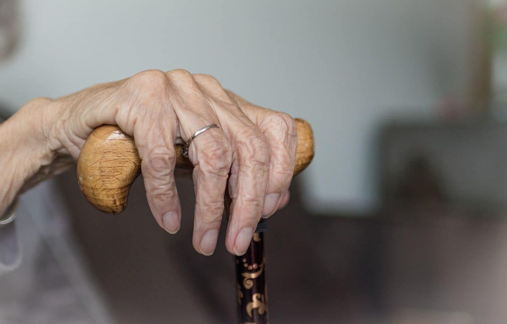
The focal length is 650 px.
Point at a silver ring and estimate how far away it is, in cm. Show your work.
Position in the image: (194, 136)
Endpoints: (181, 152), (215, 123)
Span in the image = √((215 − 181)² + (152 − 123)²) = 45 px
Physical span ≈ 2.1 cm
Depth = focal length × physical span / span in the image = 650 × 2.1 / 45 = 30.3 cm
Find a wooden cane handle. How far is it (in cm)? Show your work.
Position in the image: (124, 165)
Endpoints: (77, 171), (313, 143)
Span in the image = √((313 − 77)² + (171 − 143)²) = 238 px
Physical span ≈ 11.1 cm
Depth = focal length × physical span / span in the image = 650 × 11.1 / 238 = 30.3 cm
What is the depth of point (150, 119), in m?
0.303
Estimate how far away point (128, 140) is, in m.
0.309
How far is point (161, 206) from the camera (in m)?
0.315
